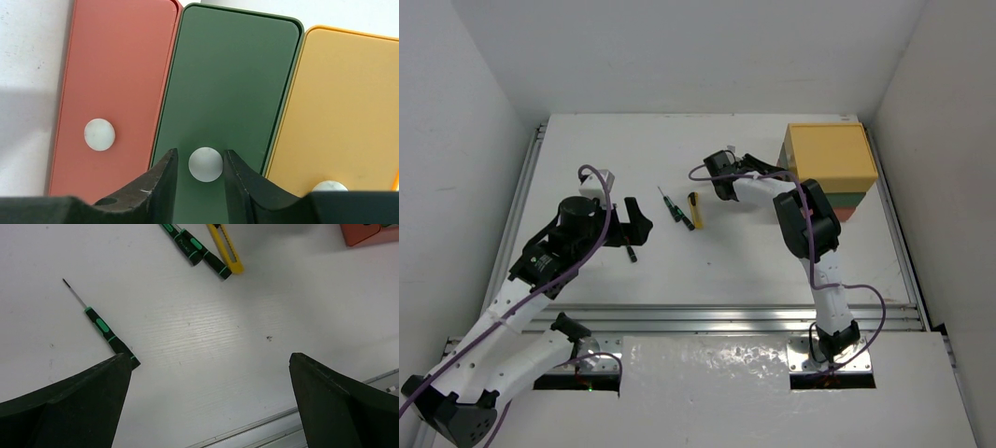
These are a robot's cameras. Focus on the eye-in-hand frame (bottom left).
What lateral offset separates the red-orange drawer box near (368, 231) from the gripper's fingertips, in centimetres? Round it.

Something like 26 centimetres to the right.

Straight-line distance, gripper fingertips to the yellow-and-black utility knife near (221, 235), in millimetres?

313 millimetres, roughly.

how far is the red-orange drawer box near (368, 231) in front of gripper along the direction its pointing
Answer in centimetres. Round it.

I'd say 33 centimetres.

